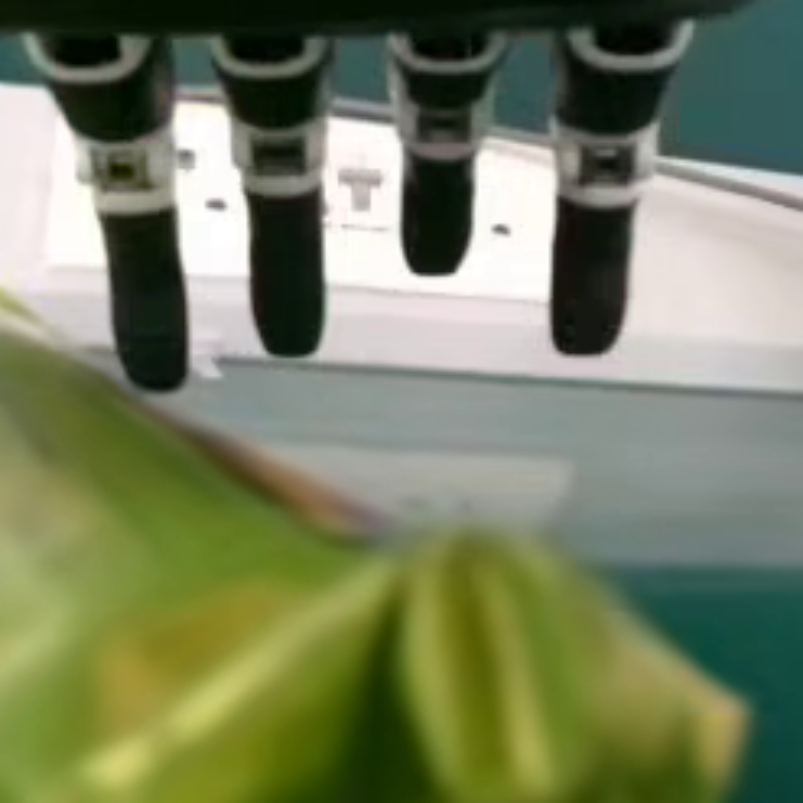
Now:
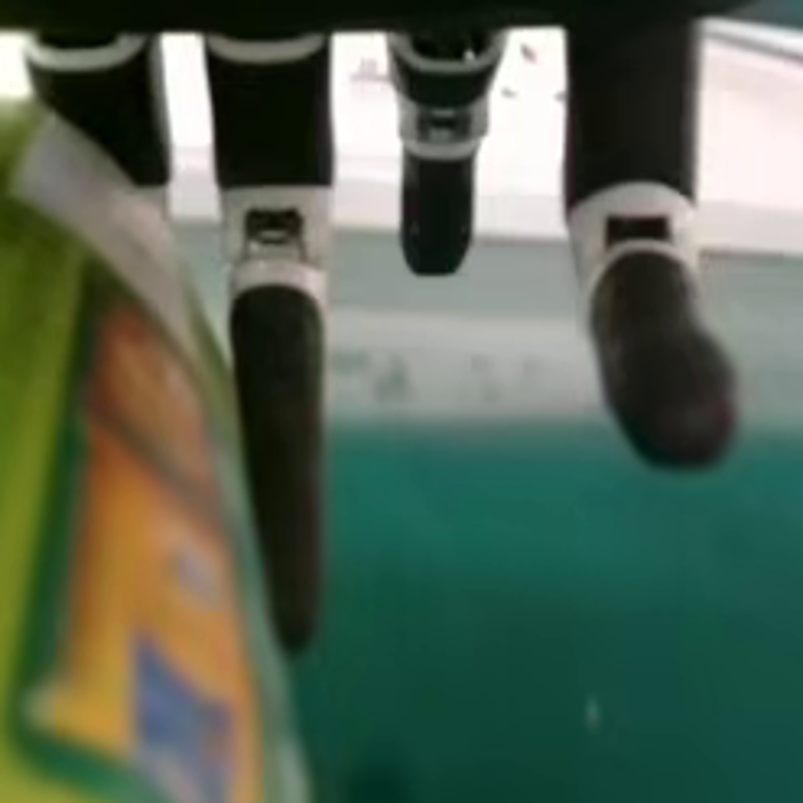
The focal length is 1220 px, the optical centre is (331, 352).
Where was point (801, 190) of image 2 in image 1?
[748, 323]
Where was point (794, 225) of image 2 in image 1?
[742, 359]
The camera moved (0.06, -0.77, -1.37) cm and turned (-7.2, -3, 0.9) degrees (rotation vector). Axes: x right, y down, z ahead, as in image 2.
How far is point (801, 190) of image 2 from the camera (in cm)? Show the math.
Match in image 1: (748, 323)
Lens distortion: too large to triangulate
Depth by eye ~ 49.5 cm
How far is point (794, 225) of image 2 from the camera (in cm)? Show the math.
Match in image 1: (742, 359)
Lens distortion: too large to triangulate
Depth by eye ~ 49.4 cm
